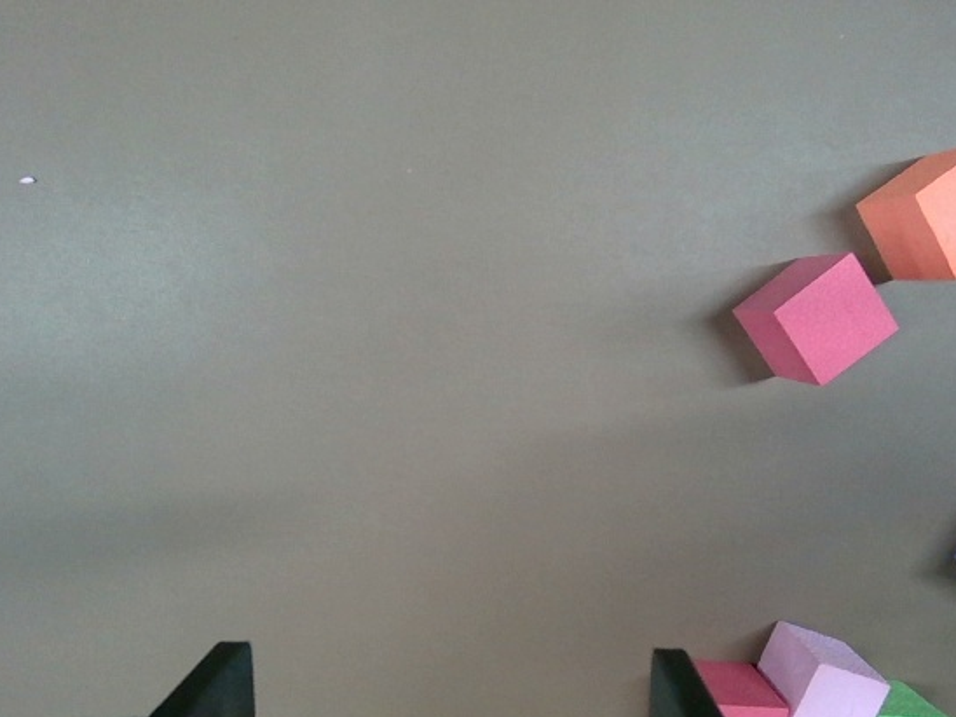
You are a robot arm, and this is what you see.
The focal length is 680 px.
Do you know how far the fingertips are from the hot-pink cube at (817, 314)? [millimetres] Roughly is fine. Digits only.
350

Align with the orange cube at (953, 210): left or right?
right

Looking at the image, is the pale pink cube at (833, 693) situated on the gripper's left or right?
right

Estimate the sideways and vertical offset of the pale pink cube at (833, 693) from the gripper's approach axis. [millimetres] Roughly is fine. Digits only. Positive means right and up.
246, -151

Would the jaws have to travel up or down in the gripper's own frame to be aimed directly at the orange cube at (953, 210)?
up

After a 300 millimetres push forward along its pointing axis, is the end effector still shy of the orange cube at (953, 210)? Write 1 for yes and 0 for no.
0

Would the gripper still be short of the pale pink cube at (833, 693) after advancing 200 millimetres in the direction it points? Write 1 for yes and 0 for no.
1

